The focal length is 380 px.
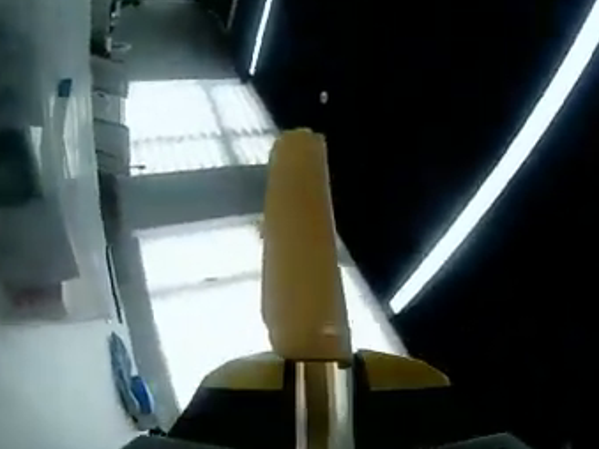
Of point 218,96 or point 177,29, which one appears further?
point 177,29

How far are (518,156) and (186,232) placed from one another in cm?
261.1

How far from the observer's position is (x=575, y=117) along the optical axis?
1.620m

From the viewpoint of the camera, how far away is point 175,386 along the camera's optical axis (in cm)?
226.1

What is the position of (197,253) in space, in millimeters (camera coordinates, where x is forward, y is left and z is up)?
(3047, 855, -255)

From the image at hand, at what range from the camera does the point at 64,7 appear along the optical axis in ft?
1.507

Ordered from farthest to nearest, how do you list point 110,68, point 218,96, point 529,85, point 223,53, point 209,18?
1. point 209,18
2. point 223,53
3. point 218,96
4. point 110,68
5. point 529,85

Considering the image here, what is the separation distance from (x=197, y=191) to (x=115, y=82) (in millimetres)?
1301

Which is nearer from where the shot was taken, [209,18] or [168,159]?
[168,159]

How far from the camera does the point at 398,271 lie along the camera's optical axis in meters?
3.241

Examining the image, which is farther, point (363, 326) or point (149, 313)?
point (363, 326)

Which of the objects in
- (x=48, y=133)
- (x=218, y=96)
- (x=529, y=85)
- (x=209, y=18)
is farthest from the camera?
(x=209, y=18)

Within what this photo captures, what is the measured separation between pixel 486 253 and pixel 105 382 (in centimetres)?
245.7

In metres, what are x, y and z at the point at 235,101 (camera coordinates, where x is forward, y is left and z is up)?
(4.720, 0.864, 1.602)

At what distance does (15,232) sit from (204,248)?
2992 mm

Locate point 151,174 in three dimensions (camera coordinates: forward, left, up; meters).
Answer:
(3.469, 1.472, 0.460)

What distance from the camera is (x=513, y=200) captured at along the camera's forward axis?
83.86 inches

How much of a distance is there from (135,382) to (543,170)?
228.9 cm

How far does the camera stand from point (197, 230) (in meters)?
3.191

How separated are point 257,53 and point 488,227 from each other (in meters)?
3.787

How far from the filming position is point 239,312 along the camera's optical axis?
279.3 cm

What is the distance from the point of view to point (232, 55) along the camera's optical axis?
562.9 cm

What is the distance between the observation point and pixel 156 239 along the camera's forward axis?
9.867 ft
